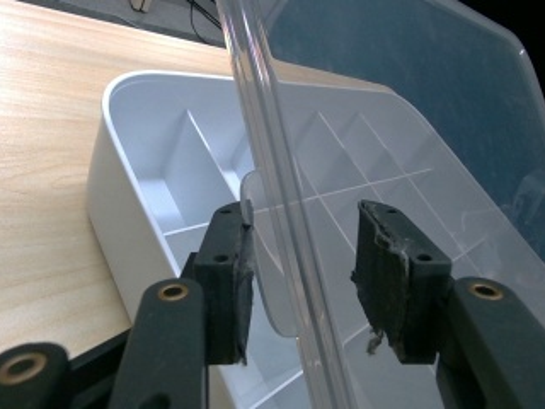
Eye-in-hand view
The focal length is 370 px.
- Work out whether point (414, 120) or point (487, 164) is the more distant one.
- I think point (487, 164).
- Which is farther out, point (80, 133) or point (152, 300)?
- Point (80, 133) is deeper.
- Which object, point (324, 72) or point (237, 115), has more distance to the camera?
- Point (237, 115), by depth.
